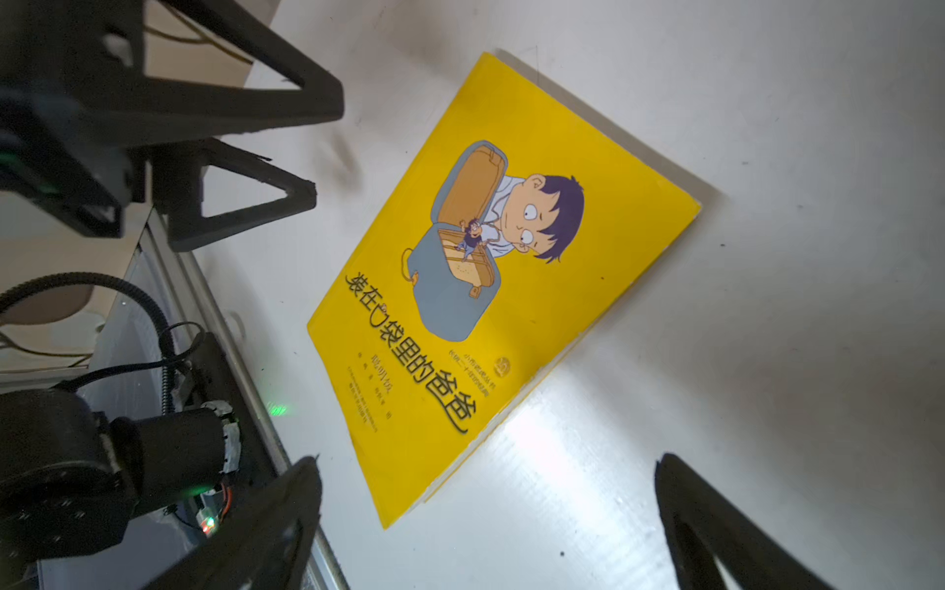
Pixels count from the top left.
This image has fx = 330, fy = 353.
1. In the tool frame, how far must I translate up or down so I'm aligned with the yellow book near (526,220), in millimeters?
41 up
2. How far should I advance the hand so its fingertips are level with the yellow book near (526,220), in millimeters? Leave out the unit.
106
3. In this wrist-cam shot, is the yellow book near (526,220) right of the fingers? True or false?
true
